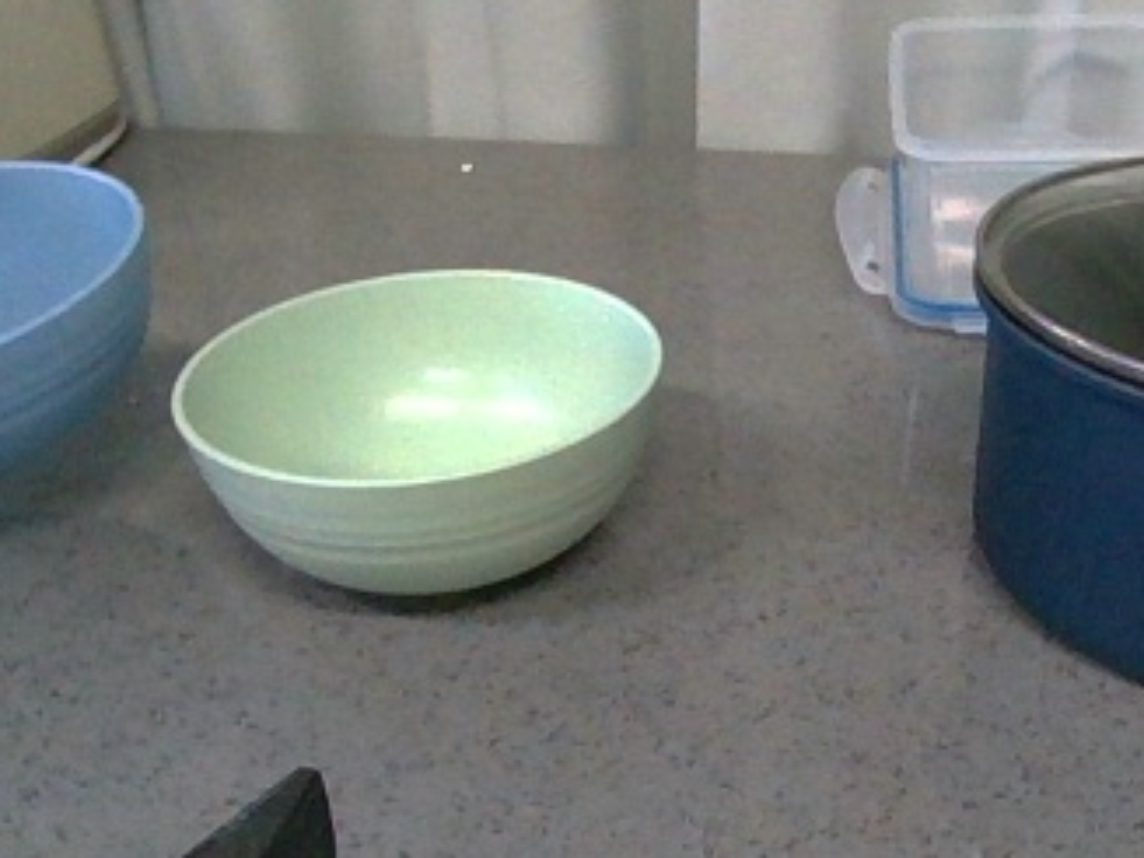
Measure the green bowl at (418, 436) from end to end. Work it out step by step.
True size ≈ 12.3 cm
Edge pixels: (180, 432), (645, 432)
Apparent size = 645 - 180 = 465 px
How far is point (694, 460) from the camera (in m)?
0.46
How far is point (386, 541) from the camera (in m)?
0.35
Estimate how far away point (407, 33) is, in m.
0.76
